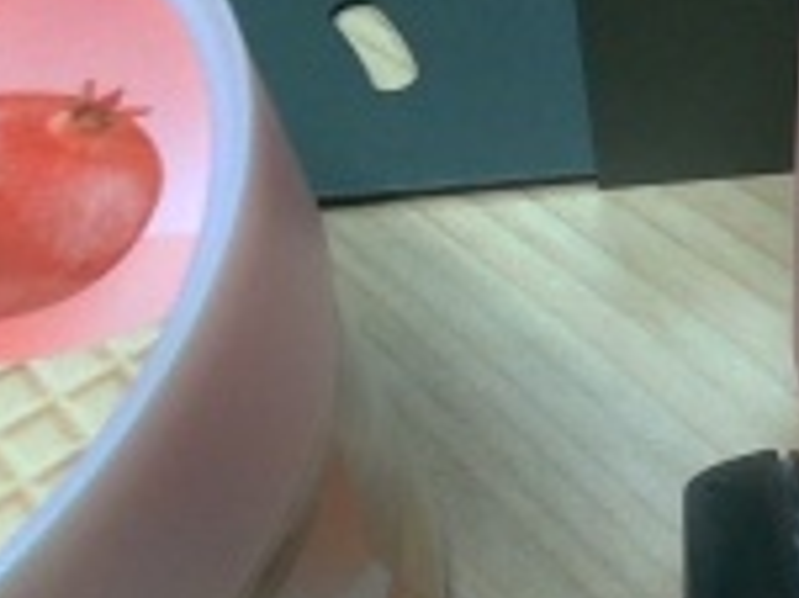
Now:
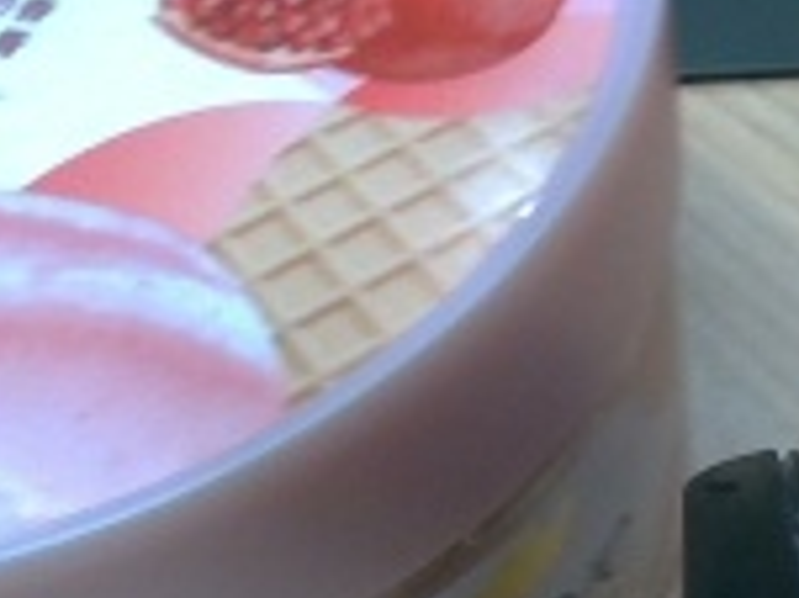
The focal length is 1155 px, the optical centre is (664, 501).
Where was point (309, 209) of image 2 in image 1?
out of view
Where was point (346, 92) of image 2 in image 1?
out of view
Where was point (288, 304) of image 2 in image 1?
out of view
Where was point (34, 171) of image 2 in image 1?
out of view
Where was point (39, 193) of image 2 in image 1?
out of view
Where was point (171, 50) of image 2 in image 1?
out of view
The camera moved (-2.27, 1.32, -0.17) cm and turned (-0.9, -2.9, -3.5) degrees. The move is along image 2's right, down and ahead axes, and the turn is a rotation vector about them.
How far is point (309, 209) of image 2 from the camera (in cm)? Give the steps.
Match in image 1: out of view, so can't triangulate
Estimated depth ~ 7.3 cm
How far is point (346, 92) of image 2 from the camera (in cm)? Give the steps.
Match in image 1: out of view, so can't triangulate
Estimated depth ~ 7.8 cm
